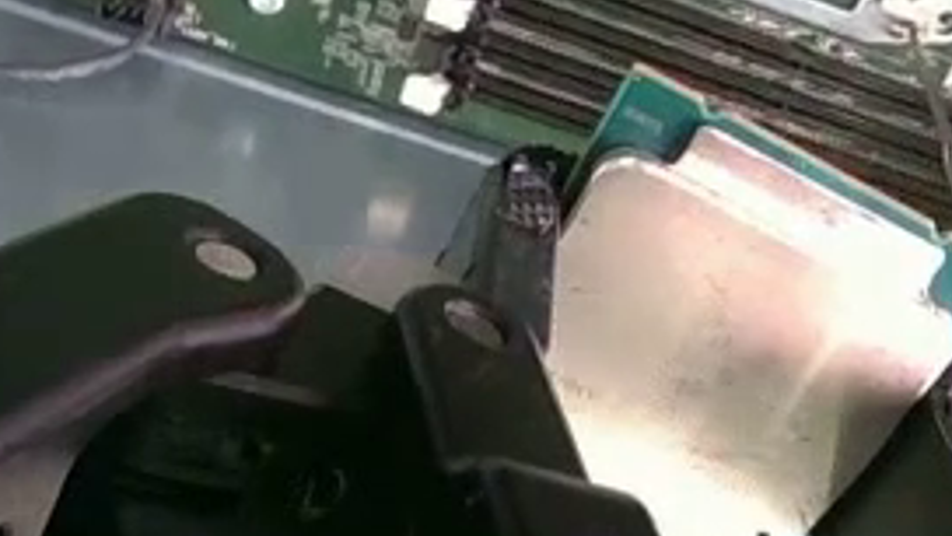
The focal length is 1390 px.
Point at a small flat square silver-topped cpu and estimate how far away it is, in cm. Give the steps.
Position in the image: (726, 362)
Edge pixels: (576, 216), (870, 454)
Size in the image = sqrt((870 - 576)**2 + (454 - 216)**2) = 378 px
Real size ~ 4.2 cm
Distance = focal length * real size / size in the image = 1390 * 4.2 / 378 = 15.4 cm
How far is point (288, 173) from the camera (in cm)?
29.6
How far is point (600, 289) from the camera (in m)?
0.148
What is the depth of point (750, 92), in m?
0.319
